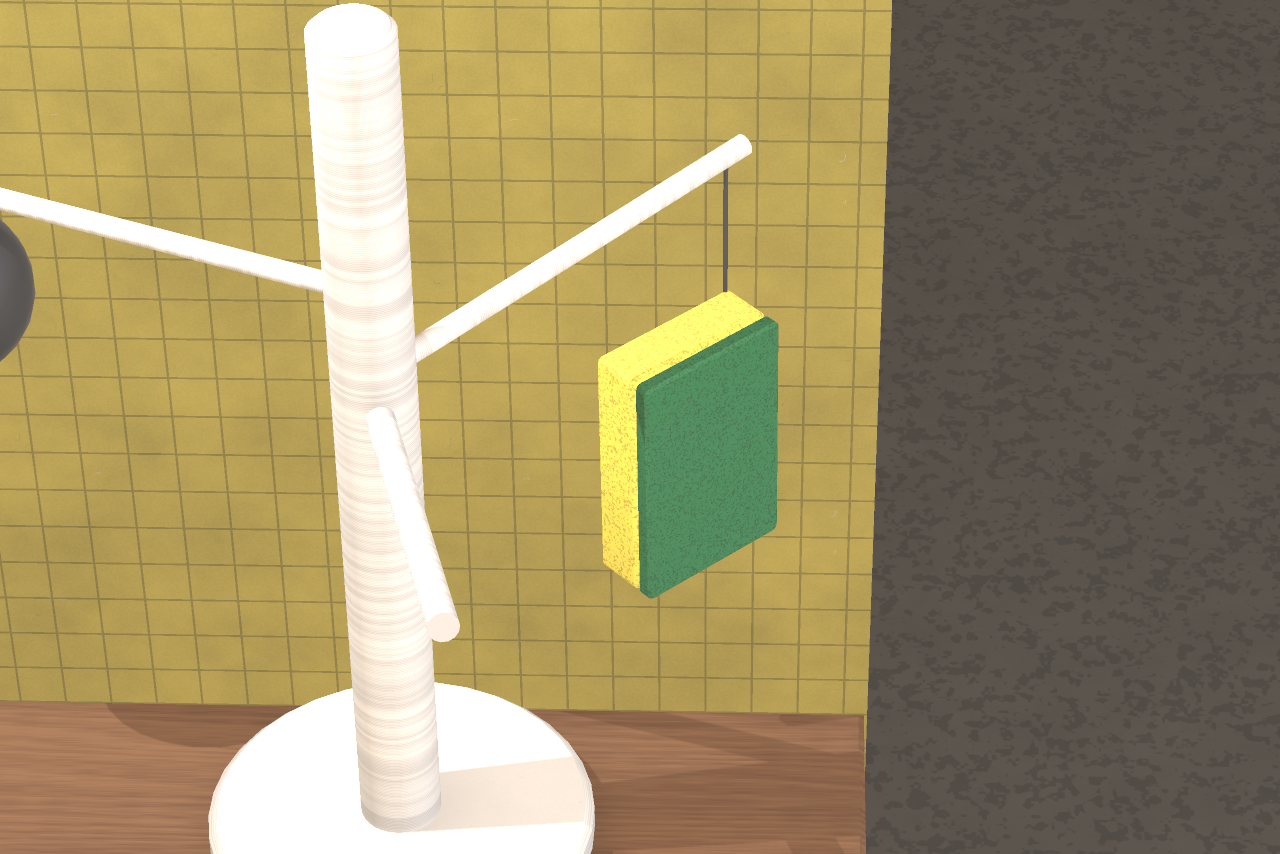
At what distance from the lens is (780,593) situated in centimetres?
165.5

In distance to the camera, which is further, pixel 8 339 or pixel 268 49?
pixel 268 49

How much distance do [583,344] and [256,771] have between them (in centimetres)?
32.3

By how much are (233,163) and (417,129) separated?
74mm

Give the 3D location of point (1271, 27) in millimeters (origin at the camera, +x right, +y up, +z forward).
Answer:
(519, 328, 3239)

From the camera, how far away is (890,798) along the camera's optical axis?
2.527 metres

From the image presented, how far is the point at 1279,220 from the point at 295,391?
5.141ft

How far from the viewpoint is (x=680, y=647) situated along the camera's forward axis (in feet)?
5.497

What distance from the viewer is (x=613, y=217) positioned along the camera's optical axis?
1227 mm

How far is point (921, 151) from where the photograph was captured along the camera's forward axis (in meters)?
3.102

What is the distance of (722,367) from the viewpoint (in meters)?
1.262

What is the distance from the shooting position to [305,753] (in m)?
1.317

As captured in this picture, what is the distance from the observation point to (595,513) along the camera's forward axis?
5.352ft

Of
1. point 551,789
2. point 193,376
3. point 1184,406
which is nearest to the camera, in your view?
point 551,789

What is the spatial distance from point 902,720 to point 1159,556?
248 mm

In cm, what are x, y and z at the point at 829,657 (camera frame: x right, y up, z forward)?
(8.1, -9.8, 167.6)

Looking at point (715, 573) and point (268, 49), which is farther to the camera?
point (715, 573)
